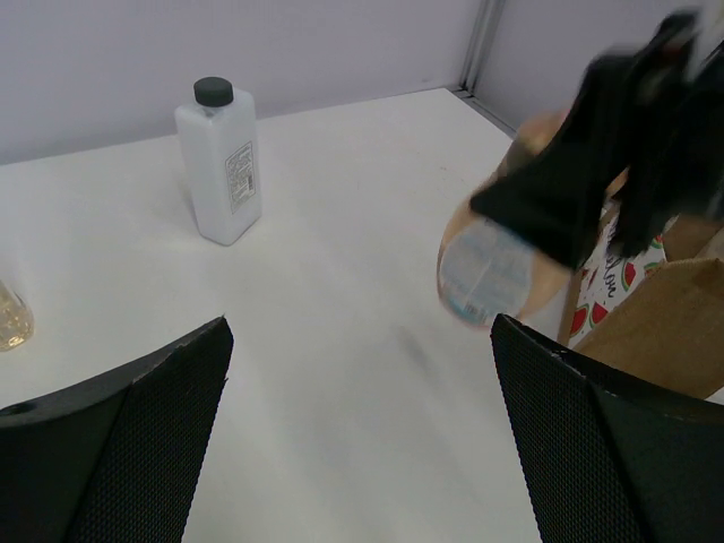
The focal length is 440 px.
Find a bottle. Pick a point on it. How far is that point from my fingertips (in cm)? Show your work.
Where the fingertips would meet: pixel (360, 327), depth ≈ 14.9 cm
Bottle: pixel (217, 127), depth ≈ 41.5 cm
Ahead = object depth - fingertip depth = 41.5 - 14.9 = 26.6 cm
Right of the fingertips ≈ -13.8 cm
Down from the fingertips ≈ -15.7 cm
Distance = √(ahead² + right² + down²) = √(26.6² + (-13.8)² + (-15.7)²) = 33.8 cm
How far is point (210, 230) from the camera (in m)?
0.51
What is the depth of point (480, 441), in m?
0.40
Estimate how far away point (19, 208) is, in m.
0.52
